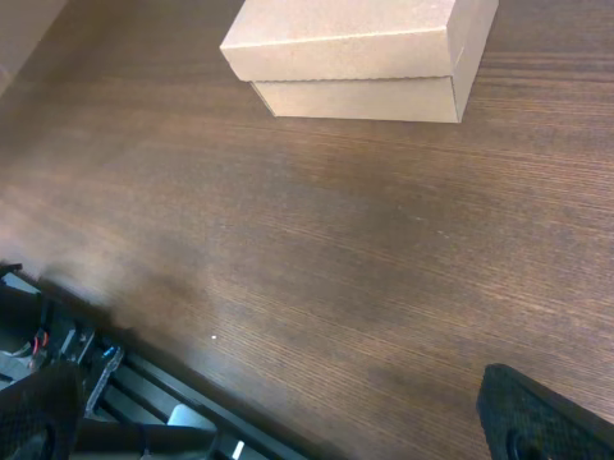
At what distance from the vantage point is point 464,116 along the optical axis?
352 mm

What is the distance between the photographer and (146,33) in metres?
0.67

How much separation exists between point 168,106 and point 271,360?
0.38 meters

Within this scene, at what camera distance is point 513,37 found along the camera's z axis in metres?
0.37

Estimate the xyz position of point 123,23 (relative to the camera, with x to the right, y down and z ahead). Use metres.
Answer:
(-0.330, -0.372, 0.722)

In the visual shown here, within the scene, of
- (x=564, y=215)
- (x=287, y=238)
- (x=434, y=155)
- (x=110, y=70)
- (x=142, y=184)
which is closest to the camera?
(x=564, y=215)

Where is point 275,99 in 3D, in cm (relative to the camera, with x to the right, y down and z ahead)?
(-3.2, -13.2, 41.5)

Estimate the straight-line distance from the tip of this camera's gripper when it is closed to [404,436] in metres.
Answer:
0.21

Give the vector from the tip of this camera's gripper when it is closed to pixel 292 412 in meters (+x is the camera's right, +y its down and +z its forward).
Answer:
(-0.005, 0.100, 0.211)

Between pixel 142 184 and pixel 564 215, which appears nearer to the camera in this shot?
pixel 564 215

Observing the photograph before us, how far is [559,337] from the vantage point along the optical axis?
0.26 metres

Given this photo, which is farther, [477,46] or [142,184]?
[142,184]

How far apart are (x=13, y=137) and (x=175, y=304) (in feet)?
1.87

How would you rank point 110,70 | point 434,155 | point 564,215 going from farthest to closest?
point 110,70 > point 434,155 > point 564,215

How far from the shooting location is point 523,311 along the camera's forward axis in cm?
27.4

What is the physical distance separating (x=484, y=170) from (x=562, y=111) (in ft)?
0.23

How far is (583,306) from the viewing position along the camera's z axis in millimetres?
262

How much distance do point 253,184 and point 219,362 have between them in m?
0.17

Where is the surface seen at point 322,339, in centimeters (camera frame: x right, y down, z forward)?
(1.2, 8.4, 32.1)

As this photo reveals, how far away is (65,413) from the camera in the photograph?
8.5 cm

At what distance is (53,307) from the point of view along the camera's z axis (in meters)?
0.42

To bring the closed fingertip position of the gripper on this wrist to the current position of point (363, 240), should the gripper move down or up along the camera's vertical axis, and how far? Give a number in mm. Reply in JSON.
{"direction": "up", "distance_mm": 26}

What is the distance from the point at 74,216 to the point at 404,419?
0.47 meters

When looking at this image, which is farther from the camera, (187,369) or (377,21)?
(187,369)

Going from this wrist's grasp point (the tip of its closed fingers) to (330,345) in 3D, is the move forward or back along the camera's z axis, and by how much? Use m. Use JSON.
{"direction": "forward", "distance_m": 0.221}

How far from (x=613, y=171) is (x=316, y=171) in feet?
0.73

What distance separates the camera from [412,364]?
28.7 centimetres
